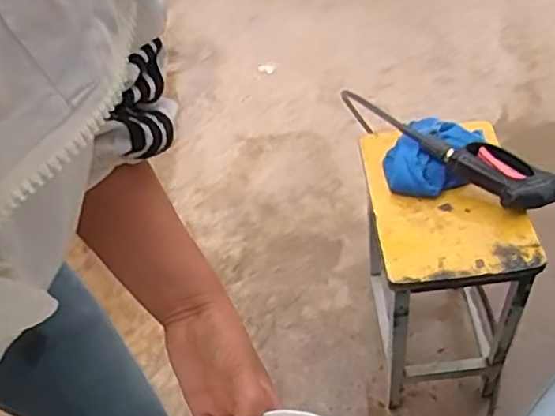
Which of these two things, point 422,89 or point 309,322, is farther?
point 422,89

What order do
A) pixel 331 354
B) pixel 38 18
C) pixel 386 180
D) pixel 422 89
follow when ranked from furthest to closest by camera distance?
pixel 422 89 → pixel 331 354 → pixel 386 180 → pixel 38 18

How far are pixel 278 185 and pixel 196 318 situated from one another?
1.211 m

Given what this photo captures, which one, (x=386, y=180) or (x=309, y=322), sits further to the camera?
(x=309, y=322)

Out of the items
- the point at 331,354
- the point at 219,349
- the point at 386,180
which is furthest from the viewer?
the point at 331,354

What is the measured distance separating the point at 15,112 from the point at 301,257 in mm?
1325

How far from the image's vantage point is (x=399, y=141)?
3.264 feet

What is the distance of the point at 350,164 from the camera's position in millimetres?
1716

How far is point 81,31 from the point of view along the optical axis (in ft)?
0.768

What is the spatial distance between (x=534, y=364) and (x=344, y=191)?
2.200 ft

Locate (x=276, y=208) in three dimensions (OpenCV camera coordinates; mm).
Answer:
(5, 9, 1635)

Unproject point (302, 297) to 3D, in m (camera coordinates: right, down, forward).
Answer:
(0.061, 0.208, 1.355)

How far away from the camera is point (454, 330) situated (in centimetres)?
132.0

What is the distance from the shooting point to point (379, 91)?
6.261 ft

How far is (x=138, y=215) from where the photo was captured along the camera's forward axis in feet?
1.558

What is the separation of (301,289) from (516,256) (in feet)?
2.043

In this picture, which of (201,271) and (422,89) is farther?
(422,89)

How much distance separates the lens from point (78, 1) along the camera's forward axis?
23.0 cm

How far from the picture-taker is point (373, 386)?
1.206 metres

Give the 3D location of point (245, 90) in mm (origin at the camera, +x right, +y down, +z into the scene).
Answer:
(-88, -345, 1968)

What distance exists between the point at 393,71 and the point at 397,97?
0.325 ft

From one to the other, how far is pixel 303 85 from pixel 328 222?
1.655 ft

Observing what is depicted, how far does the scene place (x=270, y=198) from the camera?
1.652 meters
